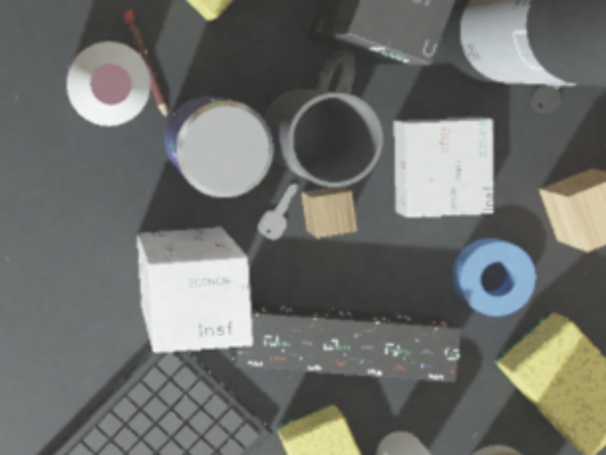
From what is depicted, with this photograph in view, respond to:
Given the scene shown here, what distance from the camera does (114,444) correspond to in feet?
2.76

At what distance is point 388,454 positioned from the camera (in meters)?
0.89

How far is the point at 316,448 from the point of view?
86.2cm

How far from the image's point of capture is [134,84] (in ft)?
2.23

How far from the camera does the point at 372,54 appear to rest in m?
0.79

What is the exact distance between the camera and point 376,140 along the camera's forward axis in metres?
0.75

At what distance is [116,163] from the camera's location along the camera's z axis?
32.07 inches

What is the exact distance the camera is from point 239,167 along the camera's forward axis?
72.9 centimetres

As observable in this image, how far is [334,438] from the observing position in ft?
2.83
